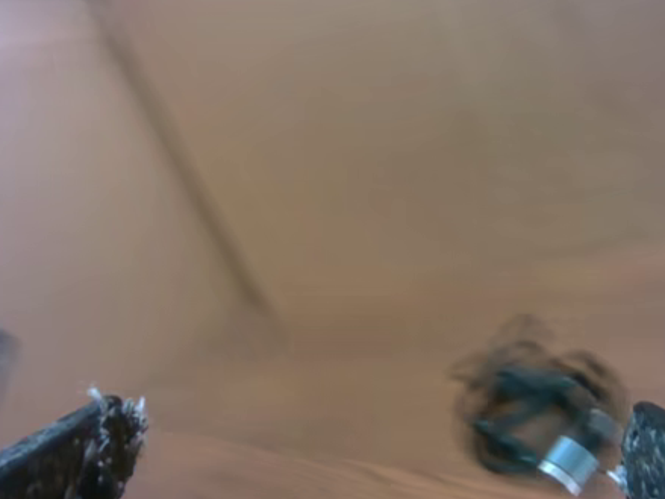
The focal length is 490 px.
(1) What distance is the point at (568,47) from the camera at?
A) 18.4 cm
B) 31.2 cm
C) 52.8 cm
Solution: C
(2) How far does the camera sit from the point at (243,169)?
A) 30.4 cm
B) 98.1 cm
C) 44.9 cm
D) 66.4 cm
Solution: B
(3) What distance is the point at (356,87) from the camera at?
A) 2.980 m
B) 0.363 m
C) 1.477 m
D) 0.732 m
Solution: D
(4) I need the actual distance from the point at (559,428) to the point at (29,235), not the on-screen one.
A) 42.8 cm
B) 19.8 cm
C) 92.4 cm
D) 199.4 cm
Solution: C
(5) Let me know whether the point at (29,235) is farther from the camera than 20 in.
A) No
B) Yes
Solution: B
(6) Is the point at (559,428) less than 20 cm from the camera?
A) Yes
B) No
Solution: B
